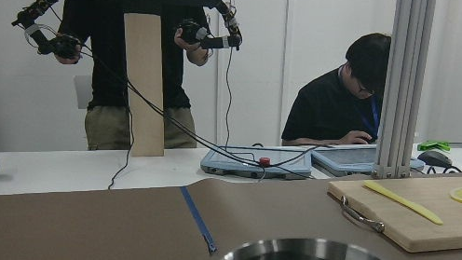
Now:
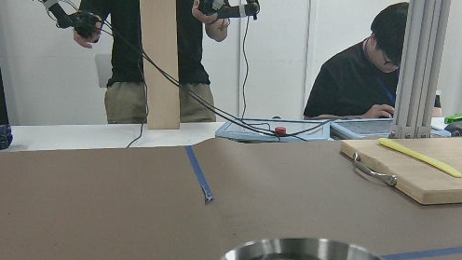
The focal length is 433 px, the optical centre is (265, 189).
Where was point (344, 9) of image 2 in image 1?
[319, 33]
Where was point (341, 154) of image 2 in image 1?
[329, 194]
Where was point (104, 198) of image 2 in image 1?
[112, 250]
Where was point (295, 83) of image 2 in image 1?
[272, 103]
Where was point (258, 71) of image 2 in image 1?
[235, 91]
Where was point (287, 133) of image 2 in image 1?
[271, 164]
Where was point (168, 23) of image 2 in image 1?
[153, 54]
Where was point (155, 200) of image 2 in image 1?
[161, 251]
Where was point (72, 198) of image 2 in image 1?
[80, 250]
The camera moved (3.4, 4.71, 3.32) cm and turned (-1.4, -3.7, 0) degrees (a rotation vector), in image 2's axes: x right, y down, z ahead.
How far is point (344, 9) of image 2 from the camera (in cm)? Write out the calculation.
Match in image 1: (319, 33)
Lens distortion: small
Corrected for the turn = (319, 33) rotated by (1.4, 3.7, 0) degrees = (348, 19)
Parallax in y = 19 - 9 = 10 px
Pixels from centre = 19 - 189 = -170 px
Depth = (focal length · move down - pixels from centre · move ahead) / parallax = (433 · 4.71 - (-170) · 3.32) / 10 = (2039.43 - (-564.4)) / 10 = 2603.83 / 10 = 260.4 cm
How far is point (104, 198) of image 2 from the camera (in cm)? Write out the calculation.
Match in image 1: (112, 250)
Lens distortion: small
Corrected for the turn = (112, 250) rotated by (1.4, 3.7, 0) degrees = (143, 238)
Parallax in y = 238 - 198 = 40 px
Pixels from centre = 238 - 189 = 49 px
Depth = (focal length · move down - pixels from centre · move ahead) / parallax = (433 · 4.71 - 49 · 3.32) / 40 = (2039.43 - 162.68) / 40 = 1876.75 / 40 = 46.9 cm
